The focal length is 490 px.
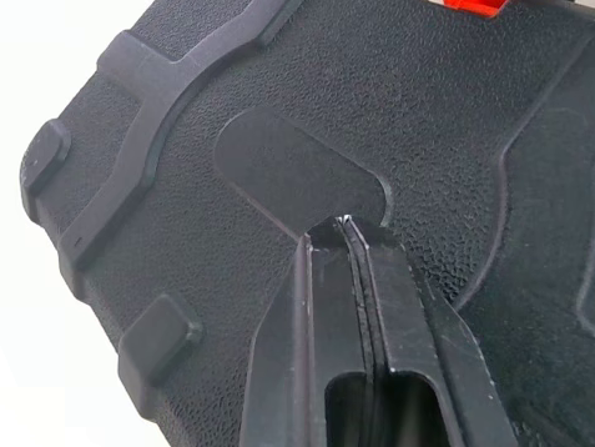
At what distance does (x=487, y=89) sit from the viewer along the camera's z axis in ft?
0.363

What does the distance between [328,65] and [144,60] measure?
7.1cm

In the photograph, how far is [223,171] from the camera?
5.38 inches

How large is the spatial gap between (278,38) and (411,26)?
0.041m

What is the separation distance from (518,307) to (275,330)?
4.8 cm

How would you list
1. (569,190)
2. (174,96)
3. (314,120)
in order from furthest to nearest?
(174,96)
(314,120)
(569,190)

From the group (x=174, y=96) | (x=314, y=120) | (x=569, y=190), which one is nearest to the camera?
(x=569, y=190)

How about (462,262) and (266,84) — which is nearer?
(462,262)

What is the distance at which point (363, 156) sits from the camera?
0.387 feet

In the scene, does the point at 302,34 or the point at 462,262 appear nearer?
the point at 462,262

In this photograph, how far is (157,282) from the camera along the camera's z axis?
136 millimetres

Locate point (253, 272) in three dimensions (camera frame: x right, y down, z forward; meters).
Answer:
(-0.011, 0.012, 0.121)

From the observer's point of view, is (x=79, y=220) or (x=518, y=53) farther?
(x=79, y=220)

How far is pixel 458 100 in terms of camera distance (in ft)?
0.368

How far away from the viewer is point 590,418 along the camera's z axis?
0.077 m

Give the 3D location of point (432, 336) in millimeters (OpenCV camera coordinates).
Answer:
(18, 15, 67)

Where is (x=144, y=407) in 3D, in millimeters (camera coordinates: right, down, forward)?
(-38, 45, 123)

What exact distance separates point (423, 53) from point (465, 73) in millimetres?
14

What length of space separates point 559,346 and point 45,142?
0.171 meters

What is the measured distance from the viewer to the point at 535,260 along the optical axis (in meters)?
0.091

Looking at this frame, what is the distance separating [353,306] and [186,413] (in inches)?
2.67

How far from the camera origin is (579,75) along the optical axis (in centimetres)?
10.3

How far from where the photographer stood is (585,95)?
0.331 feet
